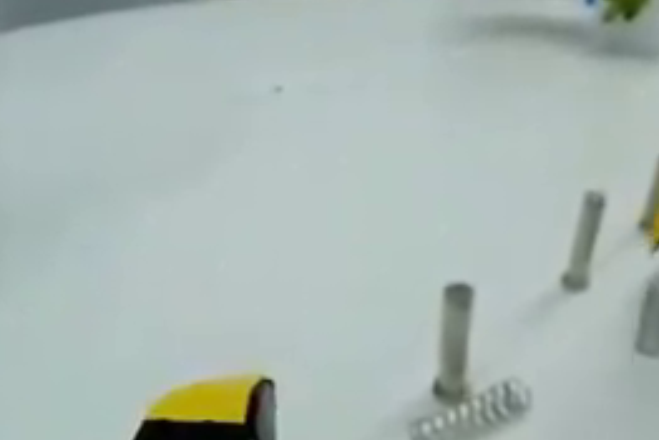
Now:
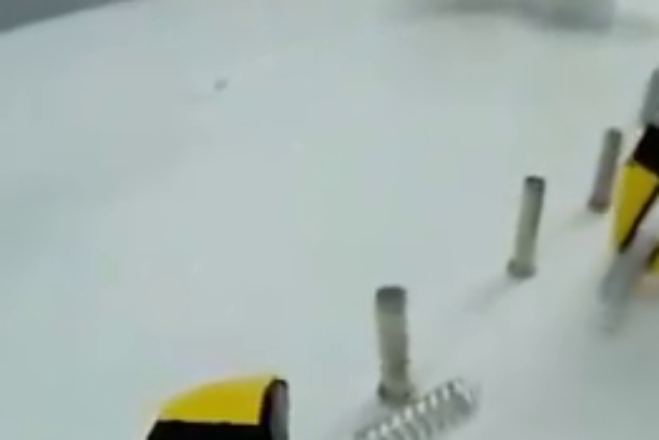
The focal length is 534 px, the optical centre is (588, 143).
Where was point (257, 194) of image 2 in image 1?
[314, 195]
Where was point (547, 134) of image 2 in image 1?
[598, 156]
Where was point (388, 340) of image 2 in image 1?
[448, 337]
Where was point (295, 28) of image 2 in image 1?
[350, 40]
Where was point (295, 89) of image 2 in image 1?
[351, 98]
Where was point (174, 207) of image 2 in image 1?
[229, 201]
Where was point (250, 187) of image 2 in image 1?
[306, 188]
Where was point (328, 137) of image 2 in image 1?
[384, 145]
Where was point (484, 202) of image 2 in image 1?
[538, 217]
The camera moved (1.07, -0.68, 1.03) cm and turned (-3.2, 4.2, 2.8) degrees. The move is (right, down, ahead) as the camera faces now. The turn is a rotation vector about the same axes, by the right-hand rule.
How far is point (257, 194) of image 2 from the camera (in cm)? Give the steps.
Same point in image 1: (314, 195)
Lens distortion: too large to triangulate
Estimated depth ~ 30.2 cm
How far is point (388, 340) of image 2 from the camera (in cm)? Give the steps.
Same point in image 1: (448, 337)
Lens distortion: too large to triangulate
Estimated depth ~ 17.9 cm
